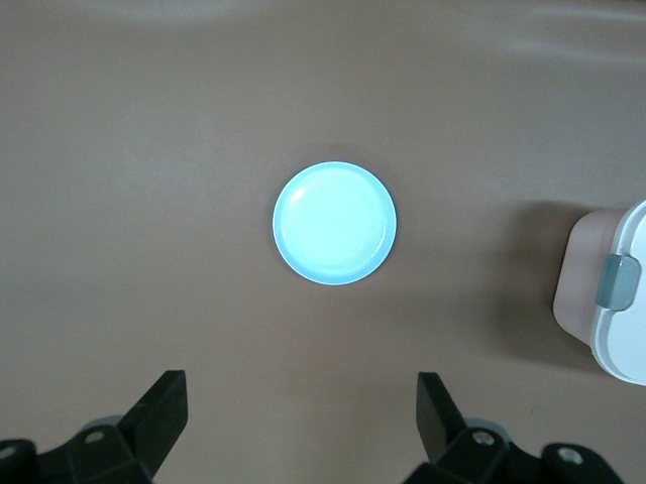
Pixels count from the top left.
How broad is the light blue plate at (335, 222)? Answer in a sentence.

The real-world width of the light blue plate at (335, 222) is close to 19 cm.

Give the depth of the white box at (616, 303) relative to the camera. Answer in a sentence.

The white box at (616, 303) sits 46 cm from the camera.

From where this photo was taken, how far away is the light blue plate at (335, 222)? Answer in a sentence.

Along the camera's viewing axis, the light blue plate at (335, 222) is 60 cm out.

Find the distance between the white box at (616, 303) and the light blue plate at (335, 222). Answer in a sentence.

The distance separating the white box at (616, 303) and the light blue plate at (335, 222) is roughly 37 cm.

